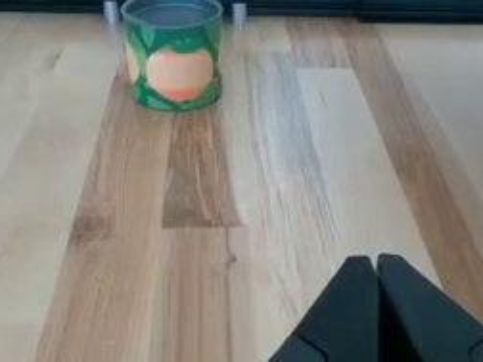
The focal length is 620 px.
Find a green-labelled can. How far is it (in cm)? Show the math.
Position in the image: (173, 20)
Edges: (127, 51), (217, 51)
Apparent size = 217 − 127 = 90 px
Real size ≈ 5.7 cm
Distance from the camera = focal length × real size / apparent size = 620 × 5.7 / 90 = 39.3 cm
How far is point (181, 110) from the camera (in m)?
0.407
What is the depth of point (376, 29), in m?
0.543
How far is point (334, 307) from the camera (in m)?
0.081
